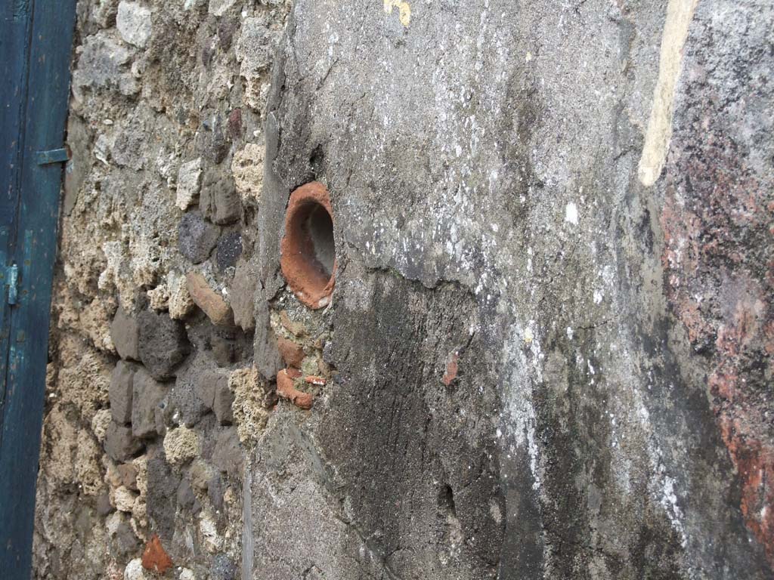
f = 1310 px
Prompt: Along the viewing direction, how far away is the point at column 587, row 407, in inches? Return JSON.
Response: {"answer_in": 37.7}

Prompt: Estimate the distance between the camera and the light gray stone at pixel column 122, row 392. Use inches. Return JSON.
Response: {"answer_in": 58.5}

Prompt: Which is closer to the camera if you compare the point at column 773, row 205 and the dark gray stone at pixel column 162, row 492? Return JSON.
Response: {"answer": "point at column 773, row 205"}

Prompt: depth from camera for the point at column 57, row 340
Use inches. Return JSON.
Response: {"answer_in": 63.3}

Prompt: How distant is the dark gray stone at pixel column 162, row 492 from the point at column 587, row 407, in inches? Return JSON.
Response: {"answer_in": 23.9}

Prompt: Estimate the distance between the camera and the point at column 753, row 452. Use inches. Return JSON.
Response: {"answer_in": 34.6}

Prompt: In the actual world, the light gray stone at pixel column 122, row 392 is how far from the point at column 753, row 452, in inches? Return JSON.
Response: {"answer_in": 32.1}

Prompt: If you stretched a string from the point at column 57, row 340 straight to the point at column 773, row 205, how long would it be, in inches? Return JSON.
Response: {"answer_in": 39.3}

